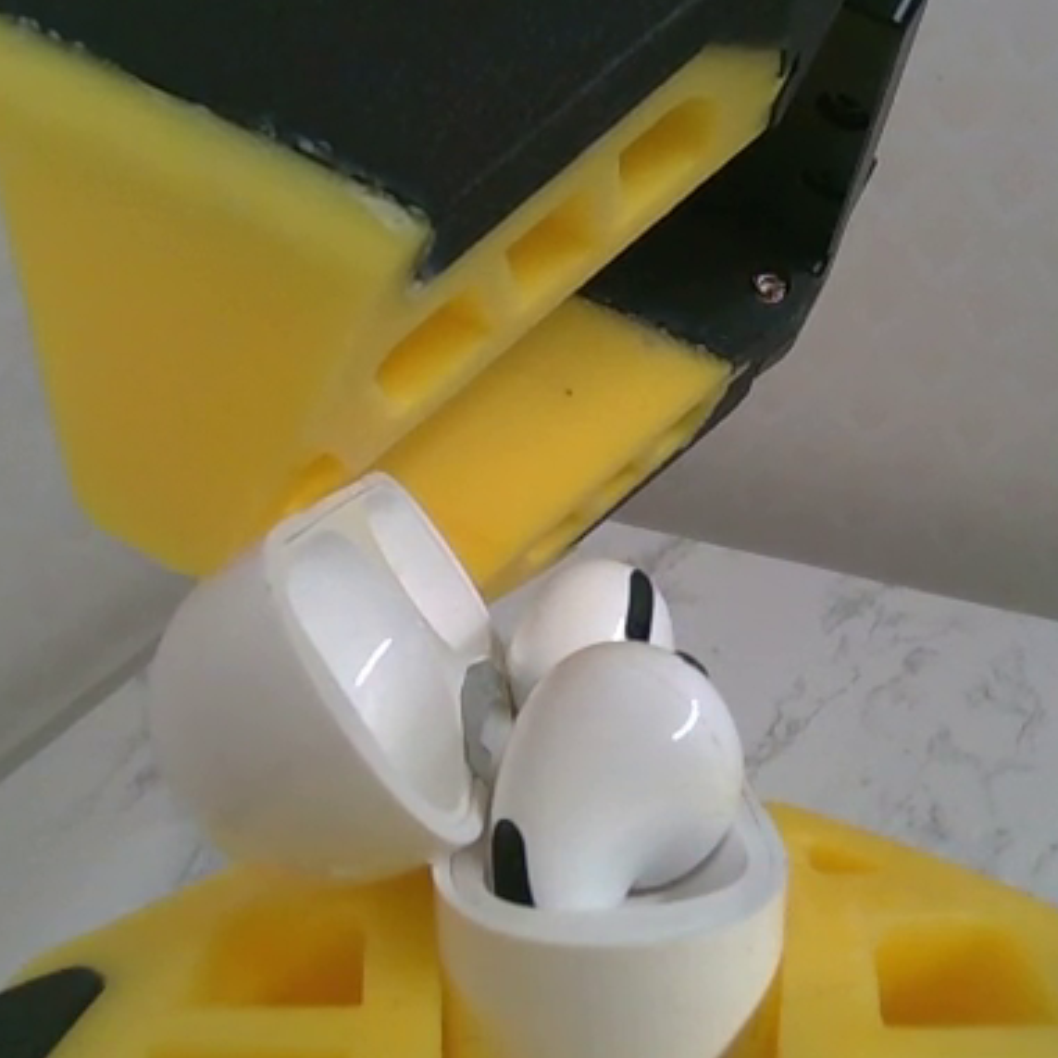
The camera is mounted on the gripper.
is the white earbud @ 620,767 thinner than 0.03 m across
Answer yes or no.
yes
